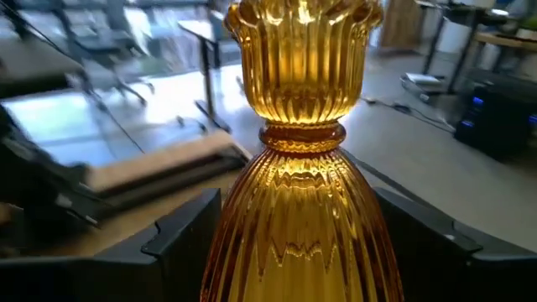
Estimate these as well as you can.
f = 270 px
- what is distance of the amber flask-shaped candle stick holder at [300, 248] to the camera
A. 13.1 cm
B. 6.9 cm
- B
